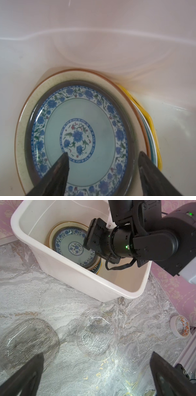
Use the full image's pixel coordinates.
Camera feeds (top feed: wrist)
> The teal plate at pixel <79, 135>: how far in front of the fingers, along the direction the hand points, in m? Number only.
0.048
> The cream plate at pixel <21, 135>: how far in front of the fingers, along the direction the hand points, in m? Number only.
0.057
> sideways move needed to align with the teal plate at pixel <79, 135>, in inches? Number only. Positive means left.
1.2
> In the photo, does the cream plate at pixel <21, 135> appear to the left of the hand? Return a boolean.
True
